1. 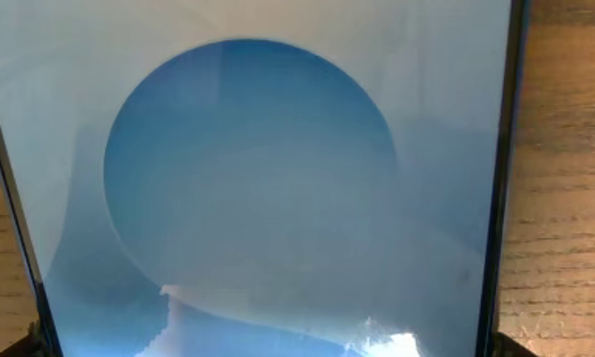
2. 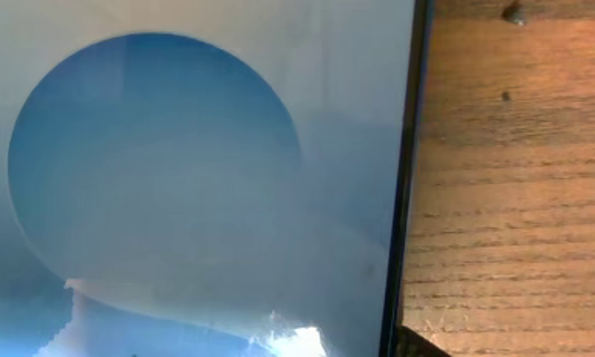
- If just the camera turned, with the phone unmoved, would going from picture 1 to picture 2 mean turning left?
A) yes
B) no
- B
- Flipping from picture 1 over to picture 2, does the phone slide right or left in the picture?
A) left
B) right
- A
